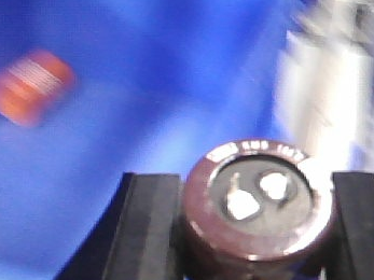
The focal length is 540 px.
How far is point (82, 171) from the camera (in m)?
0.527
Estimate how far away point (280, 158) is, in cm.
11.0
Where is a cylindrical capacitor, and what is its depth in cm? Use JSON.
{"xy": [257, 204], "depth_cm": 10.0}
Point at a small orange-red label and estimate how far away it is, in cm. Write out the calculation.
Position in the image: (29, 86)
Edges: (10, 66), (50, 106)
Span in the image = √((50 - 10)² + (106 - 66)²) = 57 px
Physical span ≈ 6.1 cm
Depth = focal length × physical span / span in the image = 540 × 6.1 / 57 = 57.8 cm
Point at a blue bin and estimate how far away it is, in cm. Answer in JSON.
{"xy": [72, 148], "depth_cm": 55.6}
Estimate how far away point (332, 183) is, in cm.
10.6
